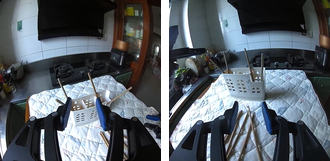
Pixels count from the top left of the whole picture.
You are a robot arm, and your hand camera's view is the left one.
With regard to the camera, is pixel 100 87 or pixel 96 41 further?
pixel 96 41

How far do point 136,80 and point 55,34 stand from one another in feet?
4.373

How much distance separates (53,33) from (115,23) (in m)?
1.075

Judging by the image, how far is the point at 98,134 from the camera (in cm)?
28.9

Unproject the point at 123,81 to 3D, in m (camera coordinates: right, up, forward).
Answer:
(0.627, -0.016, 0.981)

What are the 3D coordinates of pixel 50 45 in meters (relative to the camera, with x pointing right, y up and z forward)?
(-0.384, 0.451, 0.854)

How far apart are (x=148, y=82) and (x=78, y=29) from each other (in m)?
2.698

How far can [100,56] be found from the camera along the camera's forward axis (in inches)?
48.38

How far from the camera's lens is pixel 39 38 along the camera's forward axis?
69.3 centimetres

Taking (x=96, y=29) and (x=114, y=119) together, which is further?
(x=96, y=29)

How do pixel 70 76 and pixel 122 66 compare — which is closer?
pixel 70 76

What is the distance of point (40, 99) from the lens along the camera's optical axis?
1.549ft

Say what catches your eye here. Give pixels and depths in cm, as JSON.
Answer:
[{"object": "white slotted utensil holder", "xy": [86, 115], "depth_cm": 28.7}, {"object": "rice cooker", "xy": [120, 59], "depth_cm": 89.7}, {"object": "black gas hob", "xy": [81, 71], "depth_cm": 78.7}, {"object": "quilted cloth", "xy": [126, 98], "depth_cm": 46.9}]

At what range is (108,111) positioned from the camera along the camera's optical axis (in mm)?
86

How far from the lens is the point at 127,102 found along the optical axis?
439mm

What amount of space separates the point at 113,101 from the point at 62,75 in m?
0.550

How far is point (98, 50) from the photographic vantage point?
3.885ft

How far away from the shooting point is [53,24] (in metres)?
0.651
